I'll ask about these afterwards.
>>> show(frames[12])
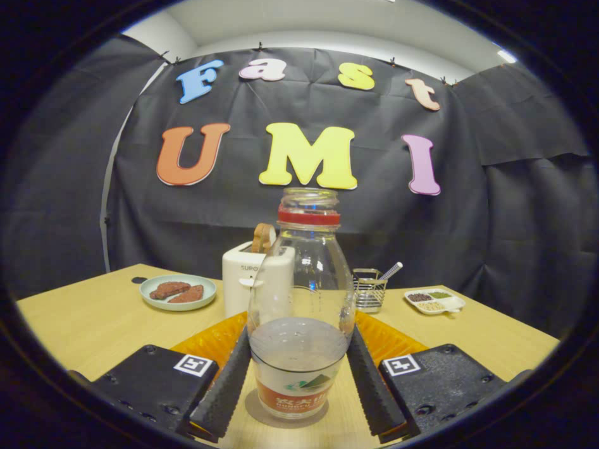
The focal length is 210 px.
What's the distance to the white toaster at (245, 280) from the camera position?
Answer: That's 31.1 centimeters.
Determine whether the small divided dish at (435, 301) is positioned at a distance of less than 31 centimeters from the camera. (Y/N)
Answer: N
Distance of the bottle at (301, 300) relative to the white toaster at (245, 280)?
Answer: The distance is about 24.6 centimeters.
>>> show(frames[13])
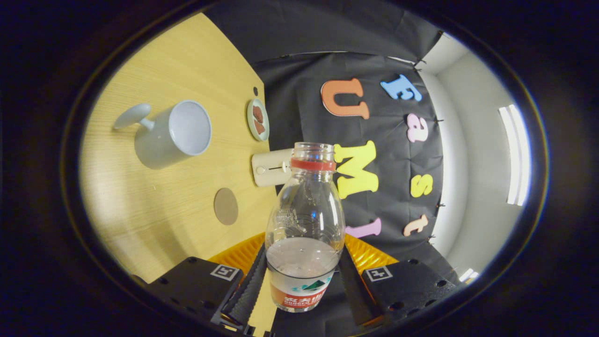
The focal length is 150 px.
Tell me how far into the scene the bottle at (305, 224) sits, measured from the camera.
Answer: 9.4 centimeters or so.
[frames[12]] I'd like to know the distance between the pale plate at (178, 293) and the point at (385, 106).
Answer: About 111.1 centimeters.
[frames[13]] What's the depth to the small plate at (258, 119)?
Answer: I'd say 61.3 centimeters.
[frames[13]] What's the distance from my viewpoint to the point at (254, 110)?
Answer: The depth is 57.3 centimeters.
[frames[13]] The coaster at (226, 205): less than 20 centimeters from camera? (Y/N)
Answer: N
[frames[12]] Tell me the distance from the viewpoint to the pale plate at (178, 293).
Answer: Estimated at 44.3 centimeters.
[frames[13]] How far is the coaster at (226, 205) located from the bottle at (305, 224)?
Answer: Close to 30.2 centimeters.
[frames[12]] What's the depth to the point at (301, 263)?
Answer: The depth is 9.5 centimeters.
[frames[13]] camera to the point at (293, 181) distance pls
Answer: The depth is 10.5 centimeters.
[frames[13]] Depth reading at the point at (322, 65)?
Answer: Close to 75.1 centimeters.
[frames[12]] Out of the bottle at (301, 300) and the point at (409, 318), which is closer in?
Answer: The closer one is the bottle at (301, 300).
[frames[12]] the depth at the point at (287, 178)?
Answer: Its depth is about 69.1 centimeters.
